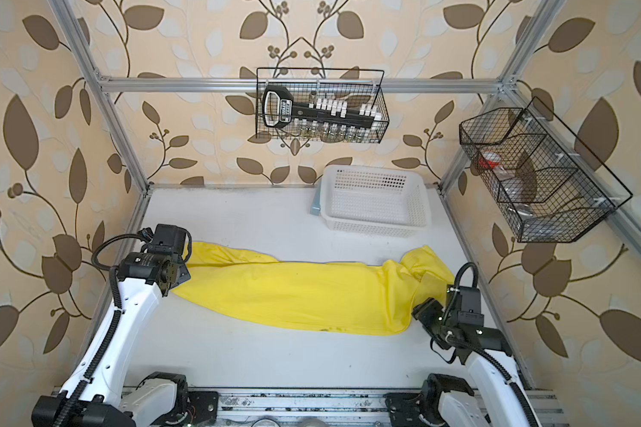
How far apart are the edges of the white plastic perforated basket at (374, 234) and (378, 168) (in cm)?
26.9
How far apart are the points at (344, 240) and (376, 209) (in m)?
0.20
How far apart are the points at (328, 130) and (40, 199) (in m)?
0.75
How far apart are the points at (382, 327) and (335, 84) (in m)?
0.70
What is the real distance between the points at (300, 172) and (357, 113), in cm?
40.8
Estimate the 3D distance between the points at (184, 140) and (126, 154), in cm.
22.1
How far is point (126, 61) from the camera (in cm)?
89.9
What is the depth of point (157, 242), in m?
0.60
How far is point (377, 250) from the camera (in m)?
1.05
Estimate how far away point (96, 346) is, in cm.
43.8
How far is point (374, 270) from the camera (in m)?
0.97
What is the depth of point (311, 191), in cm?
121.8
